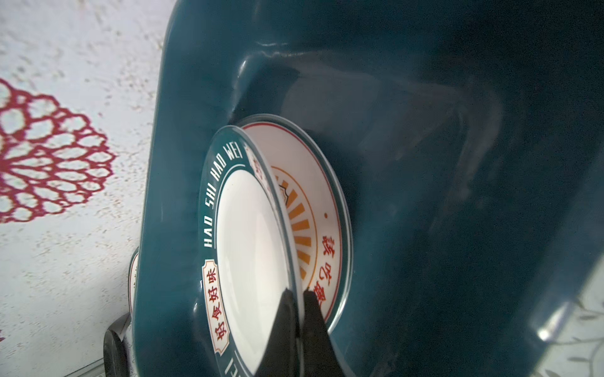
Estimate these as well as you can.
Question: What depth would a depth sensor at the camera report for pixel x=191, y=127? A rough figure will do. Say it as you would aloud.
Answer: Twenty centimetres.

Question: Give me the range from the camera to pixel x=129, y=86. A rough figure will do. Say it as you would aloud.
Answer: Twenty-one centimetres.

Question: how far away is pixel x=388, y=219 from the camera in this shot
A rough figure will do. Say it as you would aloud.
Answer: Thirteen centimetres.

